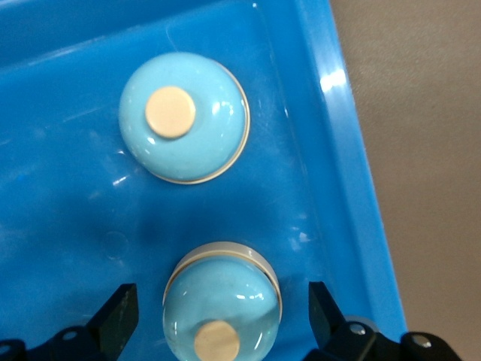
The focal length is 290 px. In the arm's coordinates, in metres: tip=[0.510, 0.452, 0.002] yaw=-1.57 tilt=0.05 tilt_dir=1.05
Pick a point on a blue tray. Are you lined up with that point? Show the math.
Blue tray: at (91, 225)
Going straight down, the gripper lands at: (223, 287)
Error right in the image ≈ -0.075 m
Error up in the image ≈ 0.036 m
Image right, in the arm's axes = (cos(yaw), sin(yaw)) = (cos(-1.57), sin(-1.57)) = (0.001, -1.000)
Image up, in the arm's axes = (-sin(yaw), cos(yaw)) = (1.000, 0.001)
Move = error right × image right + error up × image up = -0.075 × (0.001, -1.000) + 0.036 × (1.000, 0.001) = (0.036, 0.075) m
Target = tip + move = (0.510, 0.452) + (0.036, 0.075) = (0.546, 0.527) m
Distance to move = √(0.036² + 0.075²) = 0.083 m
Lined up (within 0.02 m)? 0.083 ≥ 0.02, so no
